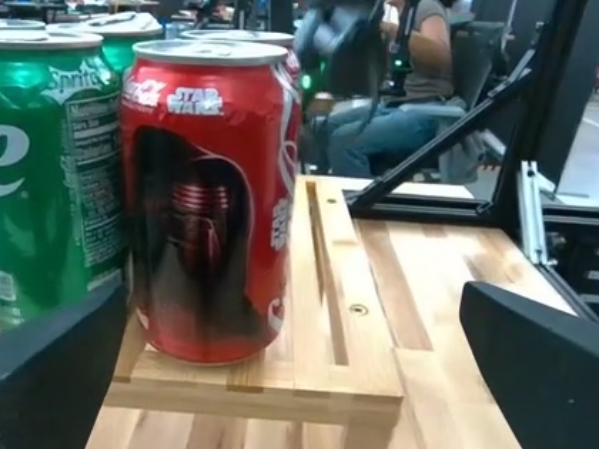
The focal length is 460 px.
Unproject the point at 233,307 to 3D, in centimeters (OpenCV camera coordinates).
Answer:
(-2.5, 3.1, 17.0)

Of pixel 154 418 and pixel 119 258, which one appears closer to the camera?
pixel 119 258

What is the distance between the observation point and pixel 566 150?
349.6cm

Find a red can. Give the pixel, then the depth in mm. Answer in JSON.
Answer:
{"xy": [210, 198], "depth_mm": 147}

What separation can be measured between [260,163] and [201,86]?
0.030 metres

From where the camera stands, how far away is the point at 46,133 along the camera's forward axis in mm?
146

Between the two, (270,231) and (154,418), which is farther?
(154,418)

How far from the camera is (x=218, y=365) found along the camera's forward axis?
191 mm

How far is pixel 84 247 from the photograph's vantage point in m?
0.171

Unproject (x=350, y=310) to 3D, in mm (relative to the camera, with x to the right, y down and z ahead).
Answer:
(25, 43, 237)

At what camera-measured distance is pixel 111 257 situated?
0.184m

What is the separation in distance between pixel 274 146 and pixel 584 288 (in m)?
0.809

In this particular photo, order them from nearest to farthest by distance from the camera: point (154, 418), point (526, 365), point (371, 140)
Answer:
point (526, 365) < point (154, 418) < point (371, 140)

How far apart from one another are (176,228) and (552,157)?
391.3cm

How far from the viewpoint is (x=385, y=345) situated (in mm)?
215

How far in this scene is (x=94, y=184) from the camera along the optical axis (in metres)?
0.164

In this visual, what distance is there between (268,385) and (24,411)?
12.9cm

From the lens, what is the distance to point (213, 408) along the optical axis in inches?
7.39
